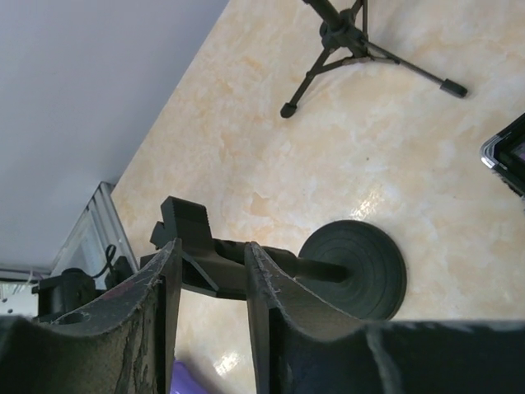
Q: If the gripper moves 6 cm in the direction it points, is it still short of the round-based stand @ [347, 243], or not? True or false?
A: true
Q: Is the round-based stand @ [347, 243] to the gripper's left or to its right? Reply in plain English.
A: Relative to my fingers, the round-based stand @ [347, 243] is on my right.
